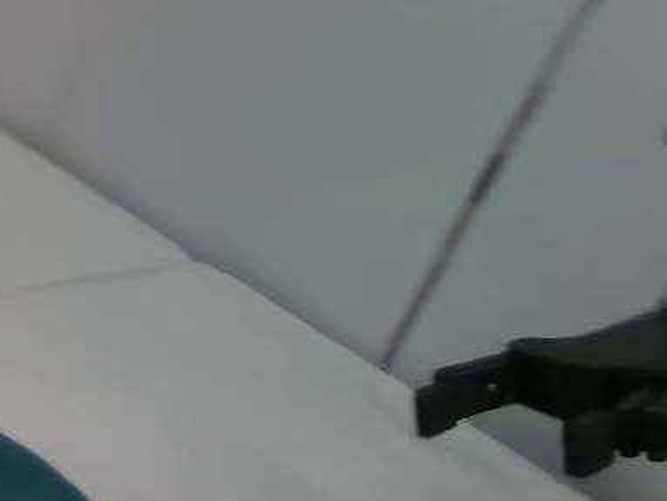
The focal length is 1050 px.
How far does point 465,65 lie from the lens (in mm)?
836

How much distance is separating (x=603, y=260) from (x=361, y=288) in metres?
0.198

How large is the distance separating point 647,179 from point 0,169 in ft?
1.708

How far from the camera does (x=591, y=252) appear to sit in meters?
0.817

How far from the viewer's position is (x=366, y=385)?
81.5 centimetres

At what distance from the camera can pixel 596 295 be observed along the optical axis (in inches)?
32.25

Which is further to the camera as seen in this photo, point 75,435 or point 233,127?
point 233,127

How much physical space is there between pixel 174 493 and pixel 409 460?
8.84 inches

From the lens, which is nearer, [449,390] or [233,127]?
[449,390]

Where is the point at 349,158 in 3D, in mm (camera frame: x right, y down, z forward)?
(13, -77, 877)

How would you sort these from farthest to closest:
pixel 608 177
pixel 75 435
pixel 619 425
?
pixel 608 177, pixel 75 435, pixel 619 425

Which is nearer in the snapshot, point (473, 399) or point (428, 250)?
point (473, 399)

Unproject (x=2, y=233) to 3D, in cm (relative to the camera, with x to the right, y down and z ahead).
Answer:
(-23.7, -1.2, 75.7)

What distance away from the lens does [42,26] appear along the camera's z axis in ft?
3.176

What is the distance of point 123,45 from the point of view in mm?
941

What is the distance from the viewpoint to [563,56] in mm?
811

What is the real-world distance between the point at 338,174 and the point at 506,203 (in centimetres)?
14.3

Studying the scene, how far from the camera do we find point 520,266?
836mm

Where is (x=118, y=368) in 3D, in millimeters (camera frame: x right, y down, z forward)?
(-132, 72, 646)

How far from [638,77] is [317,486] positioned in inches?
15.60

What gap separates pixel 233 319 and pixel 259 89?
21.0 centimetres

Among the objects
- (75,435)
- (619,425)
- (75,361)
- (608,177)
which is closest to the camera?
(619,425)

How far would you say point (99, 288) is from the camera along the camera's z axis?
749 millimetres
